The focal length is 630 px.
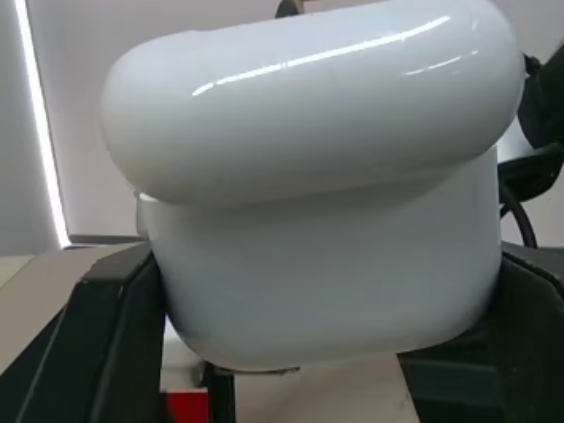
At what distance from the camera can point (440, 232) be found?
86mm

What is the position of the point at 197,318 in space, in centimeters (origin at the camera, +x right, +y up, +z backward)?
(-1.2, -1.6, -9.2)

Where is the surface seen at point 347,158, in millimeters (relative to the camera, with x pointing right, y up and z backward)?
(8, 6, -75)

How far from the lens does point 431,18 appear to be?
0.244ft

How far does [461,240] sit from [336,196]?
0.061ft

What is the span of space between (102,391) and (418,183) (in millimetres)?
47

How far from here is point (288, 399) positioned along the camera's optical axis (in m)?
0.391

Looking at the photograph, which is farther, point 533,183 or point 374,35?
point 533,183

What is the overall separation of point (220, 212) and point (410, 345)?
0.034 m

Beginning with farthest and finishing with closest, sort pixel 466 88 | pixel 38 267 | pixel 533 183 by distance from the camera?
pixel 38 267
pixel 533 183
pixel 466 88

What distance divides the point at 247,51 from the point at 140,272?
0.034 m

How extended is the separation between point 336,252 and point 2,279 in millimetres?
653

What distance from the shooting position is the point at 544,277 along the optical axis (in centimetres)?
8.3

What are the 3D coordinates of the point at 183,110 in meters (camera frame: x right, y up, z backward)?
(-0.011, 0.012, -0.073)

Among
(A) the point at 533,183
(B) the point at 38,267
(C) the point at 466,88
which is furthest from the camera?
(B) the point at 38,267

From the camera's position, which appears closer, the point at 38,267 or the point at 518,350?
the point at 518,350

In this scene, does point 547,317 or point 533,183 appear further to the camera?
point 533,183

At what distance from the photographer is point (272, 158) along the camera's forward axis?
7.5 centimetres

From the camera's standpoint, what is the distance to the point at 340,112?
7.3cm

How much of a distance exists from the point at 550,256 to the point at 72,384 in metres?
0.067

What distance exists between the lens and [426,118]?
0.240 ft

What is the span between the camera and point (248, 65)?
74mm

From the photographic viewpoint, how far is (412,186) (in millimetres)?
84
